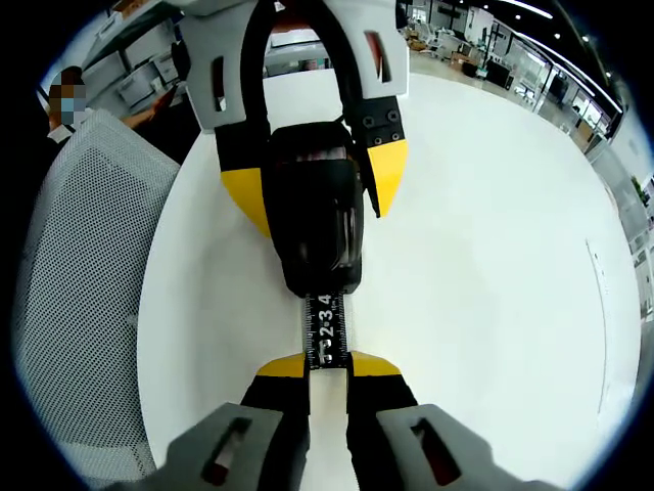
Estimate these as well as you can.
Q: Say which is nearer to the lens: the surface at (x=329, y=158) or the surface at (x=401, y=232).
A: surface at (x=329, y=158)
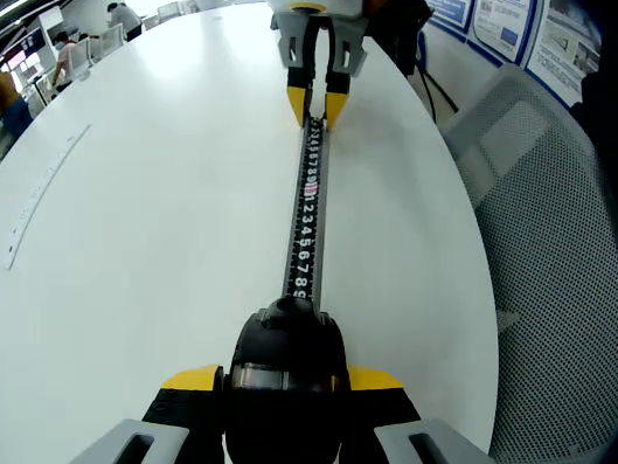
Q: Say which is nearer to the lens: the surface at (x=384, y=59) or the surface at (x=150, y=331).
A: surface at (x=150, y=331)
